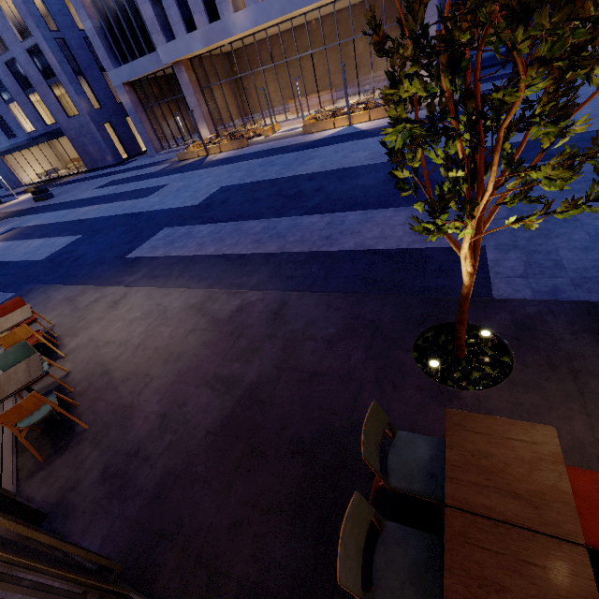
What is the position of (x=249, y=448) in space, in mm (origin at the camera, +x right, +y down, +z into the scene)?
(-529, 1577, 3164)

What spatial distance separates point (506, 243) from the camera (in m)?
5.41

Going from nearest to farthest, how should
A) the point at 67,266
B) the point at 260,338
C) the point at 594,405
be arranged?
the point at 594,405 → the point at 260,338 → the point at 67,266

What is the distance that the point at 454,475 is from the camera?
6.14 feet

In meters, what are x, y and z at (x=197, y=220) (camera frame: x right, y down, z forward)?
(-3.71, -2.86, 10.84)

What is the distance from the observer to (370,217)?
24.9 feet

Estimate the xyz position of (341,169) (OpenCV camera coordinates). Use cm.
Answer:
(157, -488, 1128)

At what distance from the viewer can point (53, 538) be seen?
1.91 m

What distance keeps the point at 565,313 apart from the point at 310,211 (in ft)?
21.7

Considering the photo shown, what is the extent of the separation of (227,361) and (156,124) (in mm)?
33581

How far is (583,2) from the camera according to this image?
3.76 ft

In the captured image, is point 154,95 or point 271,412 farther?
point 154,95

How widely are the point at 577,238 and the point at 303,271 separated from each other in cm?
482

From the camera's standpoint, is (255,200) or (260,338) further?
(255,200)

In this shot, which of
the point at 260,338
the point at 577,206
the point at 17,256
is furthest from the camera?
the point at 17,256

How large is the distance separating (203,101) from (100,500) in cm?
2987

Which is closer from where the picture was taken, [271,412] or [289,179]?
[271,412]

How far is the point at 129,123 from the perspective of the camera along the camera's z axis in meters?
36.2

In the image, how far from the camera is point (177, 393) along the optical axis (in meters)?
4.02

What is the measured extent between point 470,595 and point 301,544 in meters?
1.36

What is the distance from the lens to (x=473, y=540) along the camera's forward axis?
1.62m

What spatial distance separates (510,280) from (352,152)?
1020 centimetres

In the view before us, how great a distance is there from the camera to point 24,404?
11.2ft
